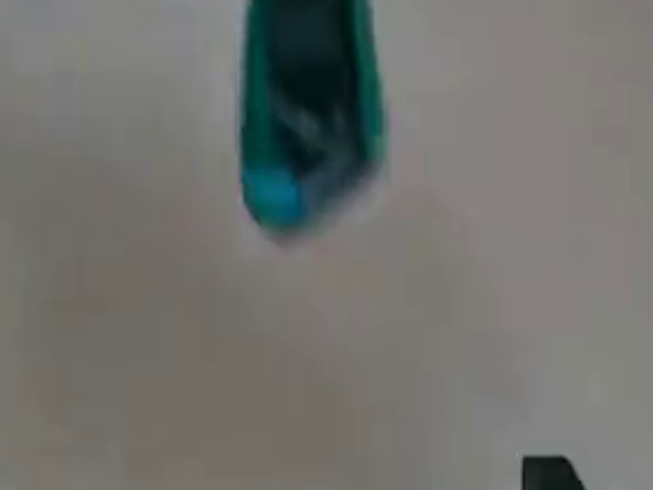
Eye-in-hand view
Query: Any idea how far the surface at column 115, row 307 is from the surface at column 284, row 484?
Result: 15.7 cm
Query: Next, the distance between the surface at column 259, row 15 and the surface at column 314, row 238.
Result: 31.8 cm
Query: delta depth the surface at column 115, row 307 vs the surface at column 259, row 15?
Result: 30.7 cm
Query: The surface at column 284, row 484 — depth?
Result: 57.9 cm
Query: Which object has the greater depth, the surface at column 412, row 121 or the surface at column 289, row 147?
Result: The surface at column 412, row 121
Query: How much distance separates the camera from the surface at column 49, row 361?
Result: 59.4 cm
